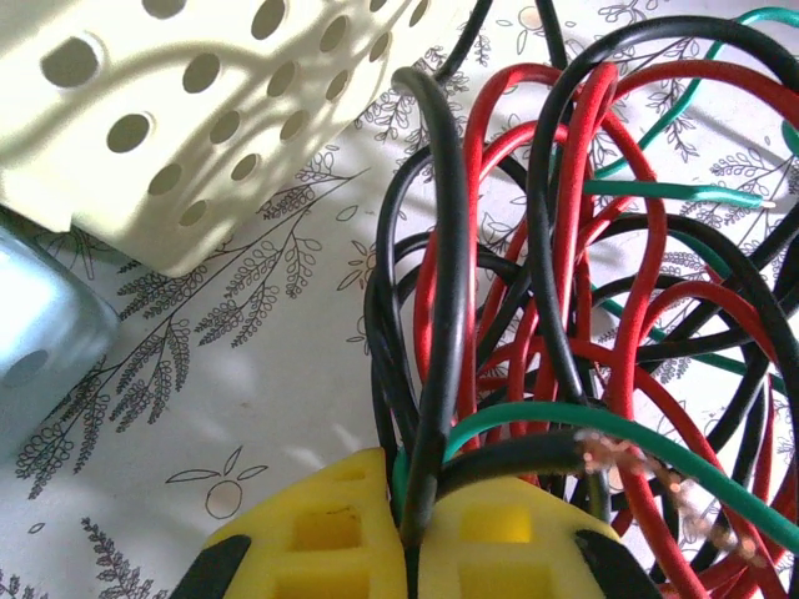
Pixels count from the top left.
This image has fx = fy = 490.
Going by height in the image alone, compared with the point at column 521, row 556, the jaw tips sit higher.
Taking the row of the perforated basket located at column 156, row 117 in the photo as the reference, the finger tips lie below it.
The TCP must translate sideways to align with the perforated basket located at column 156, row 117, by 4.1 centimetres to the left.
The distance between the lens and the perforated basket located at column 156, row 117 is 7.6 centimetres.
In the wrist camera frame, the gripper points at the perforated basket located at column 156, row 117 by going up.
